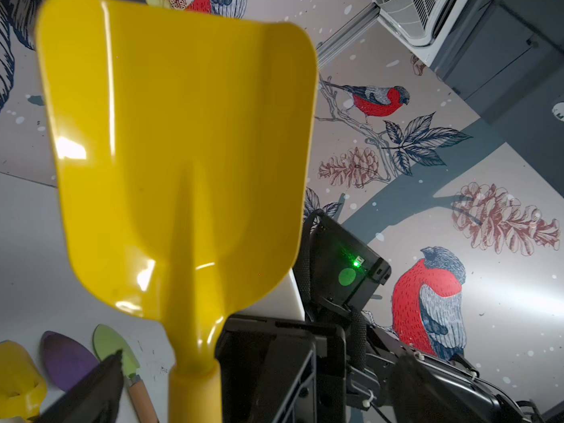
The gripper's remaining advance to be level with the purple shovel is eighteen centimetres.
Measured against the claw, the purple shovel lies left.
